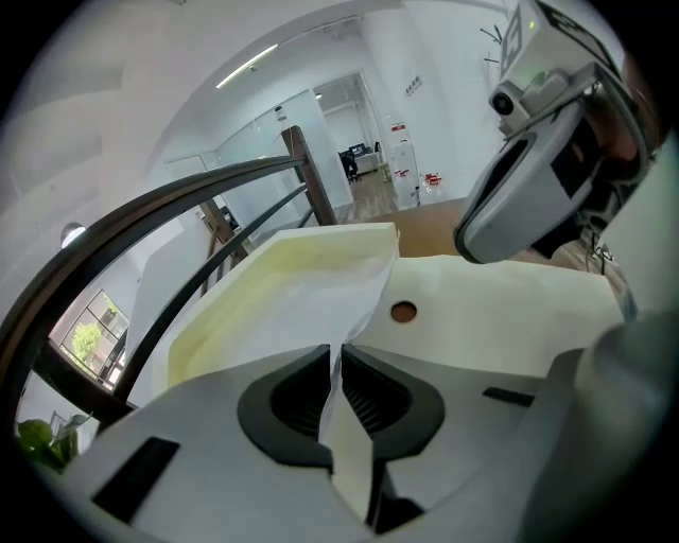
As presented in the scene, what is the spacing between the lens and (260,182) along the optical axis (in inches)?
115.85

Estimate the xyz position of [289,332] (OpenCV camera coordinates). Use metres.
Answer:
(-0.054, 0.070, 0.165)

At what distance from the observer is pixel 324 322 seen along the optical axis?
15.9cm

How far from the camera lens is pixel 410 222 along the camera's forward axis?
283 millimetres

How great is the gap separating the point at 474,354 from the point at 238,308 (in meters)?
0.288

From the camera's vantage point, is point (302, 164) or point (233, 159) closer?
point (302, 164)

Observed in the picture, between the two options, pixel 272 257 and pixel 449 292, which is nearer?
pixel 449 292

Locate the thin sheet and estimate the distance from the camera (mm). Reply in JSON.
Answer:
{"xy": [319, 309], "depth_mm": 177}

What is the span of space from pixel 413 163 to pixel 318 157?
6.148 feet

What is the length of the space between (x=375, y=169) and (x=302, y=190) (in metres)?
4.291

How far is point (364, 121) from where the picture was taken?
3326 millimetres

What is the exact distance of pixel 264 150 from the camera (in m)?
2.655

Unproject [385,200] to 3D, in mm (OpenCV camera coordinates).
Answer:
(839, -1224, 2680)

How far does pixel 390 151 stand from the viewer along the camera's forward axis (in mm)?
2057

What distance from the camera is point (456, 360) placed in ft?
0.317

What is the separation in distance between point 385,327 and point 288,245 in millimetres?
192

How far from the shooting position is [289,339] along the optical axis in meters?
0.157

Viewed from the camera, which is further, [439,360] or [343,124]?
[343,124]
